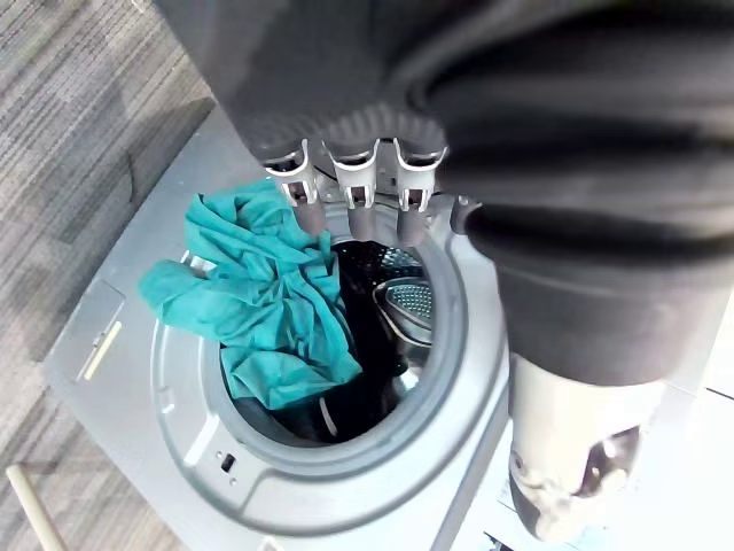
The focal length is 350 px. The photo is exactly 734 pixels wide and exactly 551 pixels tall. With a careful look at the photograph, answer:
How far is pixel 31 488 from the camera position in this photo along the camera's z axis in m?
0.565

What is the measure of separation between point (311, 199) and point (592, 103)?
120mm

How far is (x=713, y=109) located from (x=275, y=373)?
17.47 inches

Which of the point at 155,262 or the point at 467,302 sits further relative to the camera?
the point at 155,262

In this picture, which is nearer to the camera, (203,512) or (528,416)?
(528,416)

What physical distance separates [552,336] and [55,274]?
70.9 cm

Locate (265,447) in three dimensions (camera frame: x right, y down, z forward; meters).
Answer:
(-0.116, 0.170, 0.364)

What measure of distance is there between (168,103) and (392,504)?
26.53 inches

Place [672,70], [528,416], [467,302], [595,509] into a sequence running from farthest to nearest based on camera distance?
[467,302], [595,509], [528,416], [672,70]

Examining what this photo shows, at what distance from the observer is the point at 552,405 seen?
0.234 feet

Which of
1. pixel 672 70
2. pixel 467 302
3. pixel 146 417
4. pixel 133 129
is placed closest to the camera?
pixel 672 70

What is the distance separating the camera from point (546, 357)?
0.066 m

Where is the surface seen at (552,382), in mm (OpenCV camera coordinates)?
(35, 19, 69)

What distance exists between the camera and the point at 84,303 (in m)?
0.531

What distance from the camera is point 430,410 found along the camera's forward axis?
31.1 cm

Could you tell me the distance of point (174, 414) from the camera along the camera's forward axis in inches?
16.27

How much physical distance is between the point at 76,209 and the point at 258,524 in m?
0.525

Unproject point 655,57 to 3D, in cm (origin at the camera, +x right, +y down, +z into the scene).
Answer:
(2.7, -2.2, 3.3)

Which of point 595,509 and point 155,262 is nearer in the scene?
point 595,509

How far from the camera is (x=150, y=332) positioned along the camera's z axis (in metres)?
0.467

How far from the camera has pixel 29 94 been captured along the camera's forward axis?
0.440 m

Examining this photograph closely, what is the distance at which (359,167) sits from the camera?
12.5 centimetres

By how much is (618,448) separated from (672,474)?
24.3 cm
